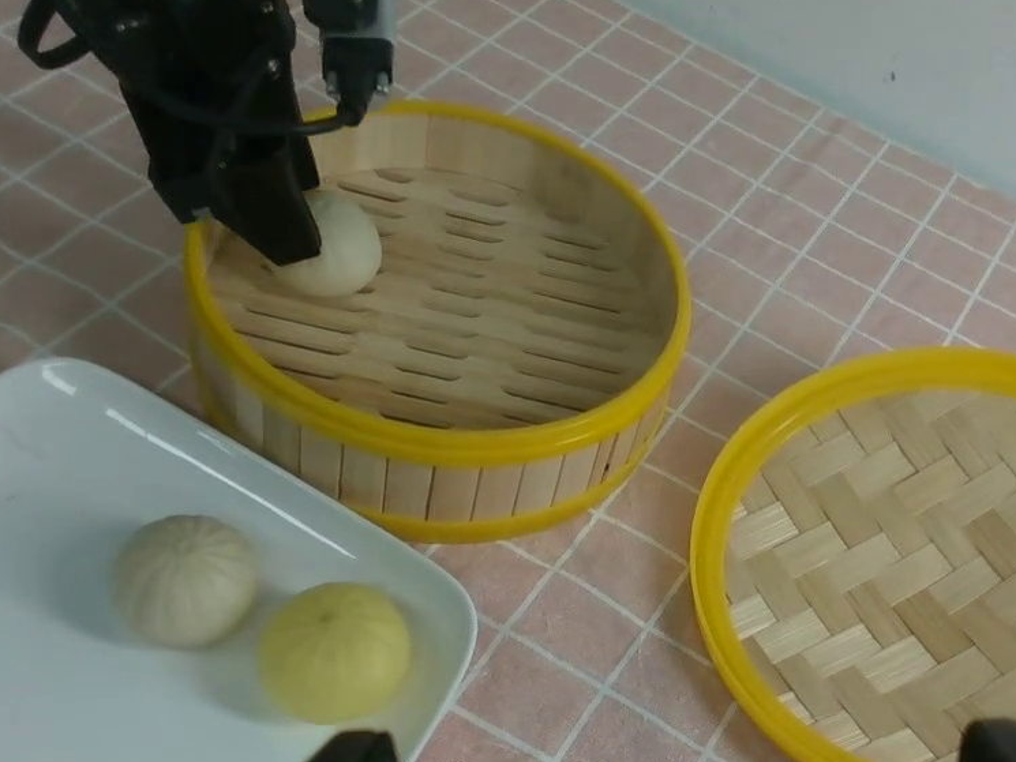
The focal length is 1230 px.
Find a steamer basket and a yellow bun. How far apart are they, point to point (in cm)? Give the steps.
Steamer basket: at (456, 390), depth ≈ 56.3 cm
Yellow bun: at (334, 639), depth ≈ 44.7 cm
Offset across the image ≈ 10.4 cm
Depth offset = 56.3 − 44.7 = 11.6 cm
Distance = √(offset across the image² + depth offset²) = √(10.4² + 11.6²) = 15.6 cm
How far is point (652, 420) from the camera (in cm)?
56.4
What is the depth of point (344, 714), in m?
0.46
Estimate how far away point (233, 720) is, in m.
0.46
